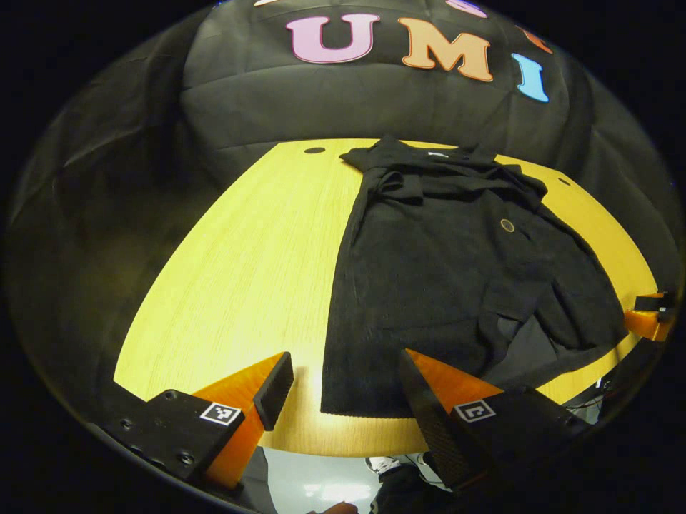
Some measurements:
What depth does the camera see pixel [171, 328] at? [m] About 0.157 metres
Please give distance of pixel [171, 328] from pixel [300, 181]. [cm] About 30.9 centimetres
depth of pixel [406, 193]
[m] About 0.269 metres
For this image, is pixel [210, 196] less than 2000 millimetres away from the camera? Yes
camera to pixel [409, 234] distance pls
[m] About 0.226 metres
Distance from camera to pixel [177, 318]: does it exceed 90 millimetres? Yes
